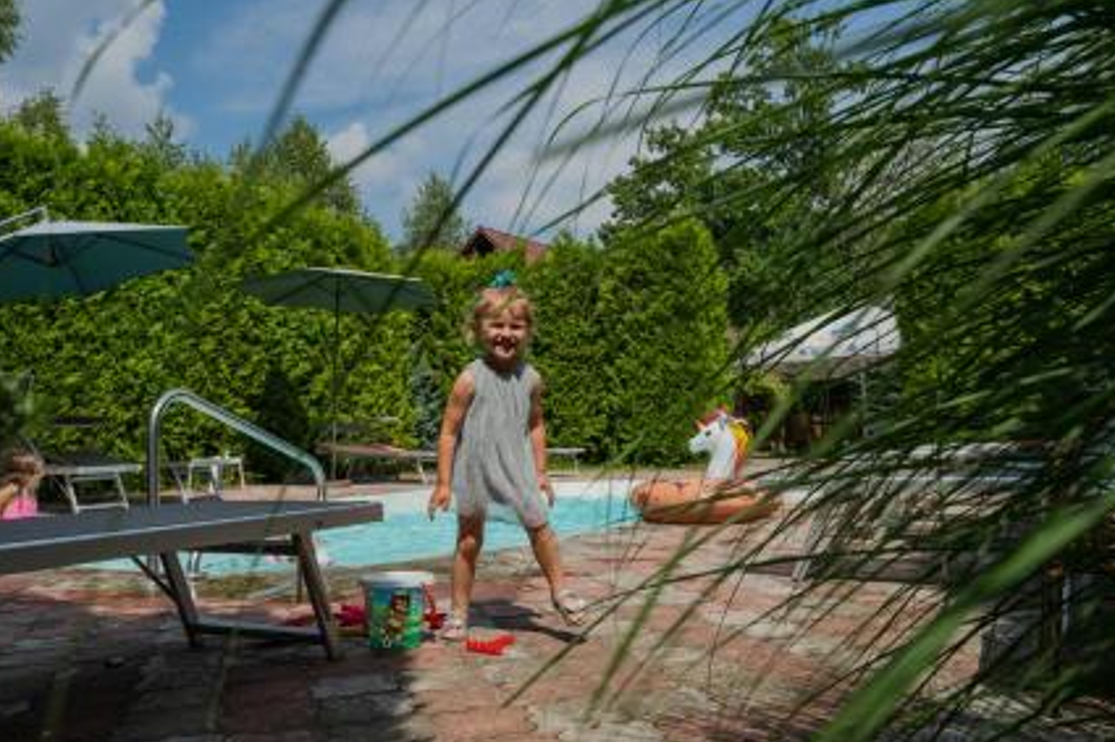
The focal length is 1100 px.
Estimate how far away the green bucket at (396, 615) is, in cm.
365.0
